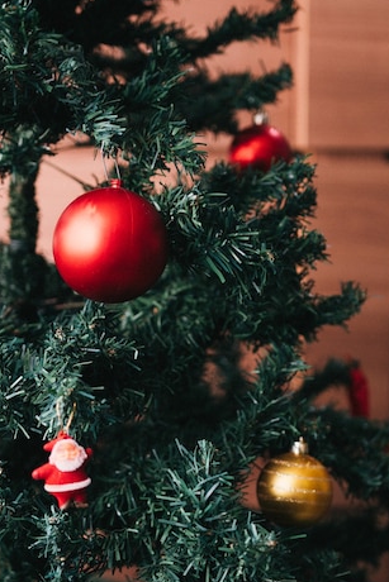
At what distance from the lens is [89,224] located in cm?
50

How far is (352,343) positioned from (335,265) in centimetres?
14

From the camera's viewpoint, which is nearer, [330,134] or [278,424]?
[278,424]

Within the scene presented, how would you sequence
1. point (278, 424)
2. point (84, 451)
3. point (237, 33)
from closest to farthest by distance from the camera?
1. point (84, 451)
2. point (278, 424)
3. point (237, 33)

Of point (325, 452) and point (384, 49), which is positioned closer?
point (325, 452)

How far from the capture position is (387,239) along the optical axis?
47.4 inches

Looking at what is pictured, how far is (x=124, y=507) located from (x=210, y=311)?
20 centimetres

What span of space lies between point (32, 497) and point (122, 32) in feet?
1.51

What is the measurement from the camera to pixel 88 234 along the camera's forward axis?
0.50m

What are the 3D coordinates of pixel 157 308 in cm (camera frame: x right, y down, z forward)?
(-4, 2, 77)

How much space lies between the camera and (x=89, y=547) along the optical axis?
55cm

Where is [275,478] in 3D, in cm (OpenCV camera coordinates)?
(7, 16, 62)

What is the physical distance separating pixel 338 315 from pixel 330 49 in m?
0.61

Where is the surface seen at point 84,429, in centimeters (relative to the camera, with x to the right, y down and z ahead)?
(-8, 10, 51)

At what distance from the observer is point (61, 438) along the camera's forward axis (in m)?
0.51

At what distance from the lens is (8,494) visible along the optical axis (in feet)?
1.78

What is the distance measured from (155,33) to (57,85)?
236 mm

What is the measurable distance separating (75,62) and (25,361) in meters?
0.23

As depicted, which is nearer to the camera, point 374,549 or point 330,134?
point 374,549

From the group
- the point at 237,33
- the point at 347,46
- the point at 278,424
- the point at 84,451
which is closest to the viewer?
the point at 84,451

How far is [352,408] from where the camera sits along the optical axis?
86cm

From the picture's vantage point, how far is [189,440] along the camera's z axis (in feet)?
2.27

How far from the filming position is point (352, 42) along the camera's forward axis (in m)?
1.16
